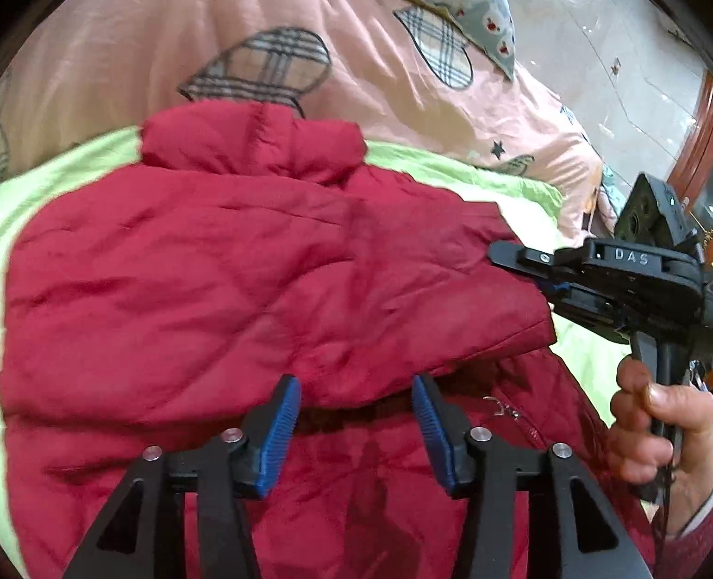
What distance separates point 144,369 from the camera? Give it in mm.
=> It's about 90 mm away.
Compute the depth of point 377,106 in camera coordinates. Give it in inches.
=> Maybe 17.2 in.
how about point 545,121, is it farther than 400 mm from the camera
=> Yes
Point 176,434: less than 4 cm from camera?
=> No
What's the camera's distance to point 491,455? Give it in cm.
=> Its depth is about 5.9 cm.
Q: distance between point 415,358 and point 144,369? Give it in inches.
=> approx 4.9 in
